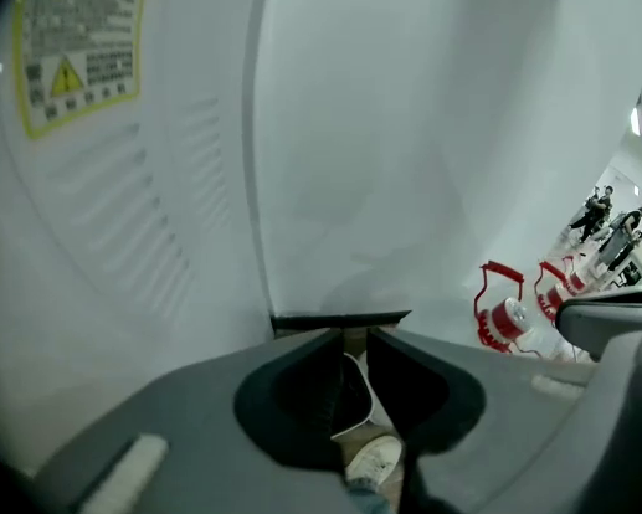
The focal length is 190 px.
distance pixel (x=224, y=222) and pixel (x=388, y=186)
Answer in cm. Just the number.
21.7
Which lies at a shorter distance from the camera: pixel (x=191, y=283) or pixel (x=224, y=222)?
pixel (x=191, y=283)
How far is pixel (x=258, y=297) from where the picture was taken? Answer in cm. Just the number.
36.5
distance from camera to pixel (x=307, y=126)? Answer in cm. Just the number.
18.6
